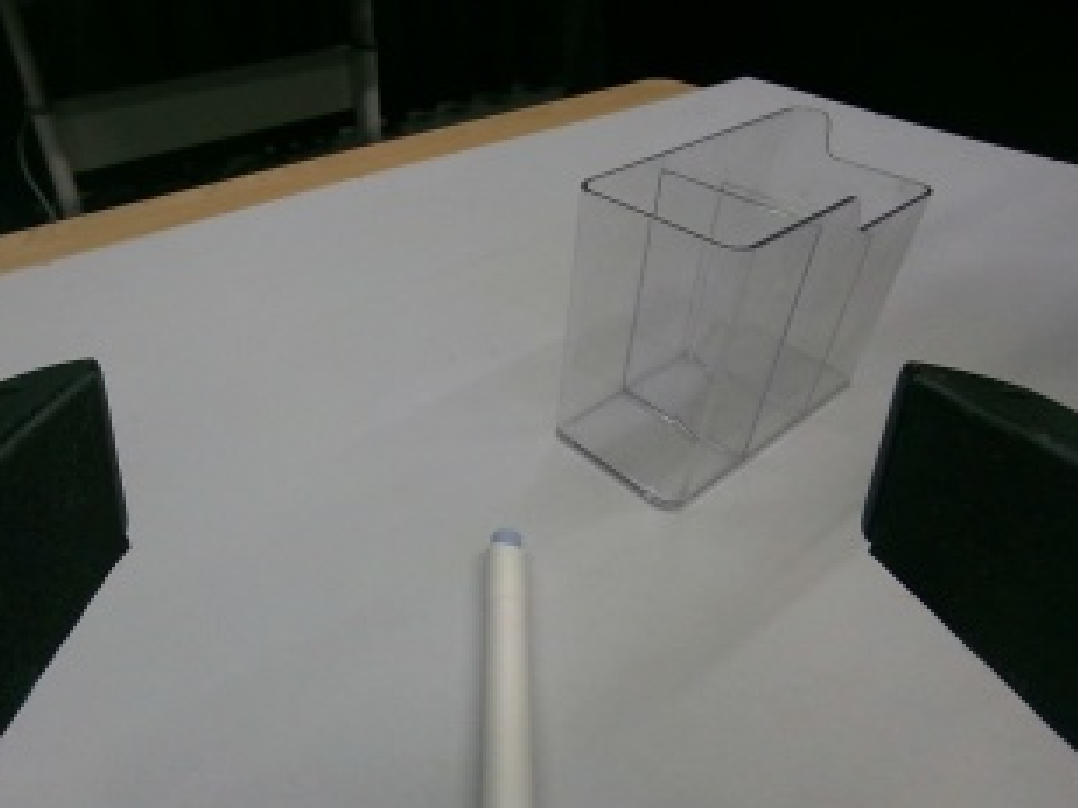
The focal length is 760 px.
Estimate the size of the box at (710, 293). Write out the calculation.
Real size ≈ 16.2 cm
Edge pixels: (626, 484), (792, 110)
Apparent size = √((792 - 626)² + (484 - 110)²) = 409 px
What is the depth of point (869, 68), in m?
0.890
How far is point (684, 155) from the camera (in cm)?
26.8
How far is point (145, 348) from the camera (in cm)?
36.3
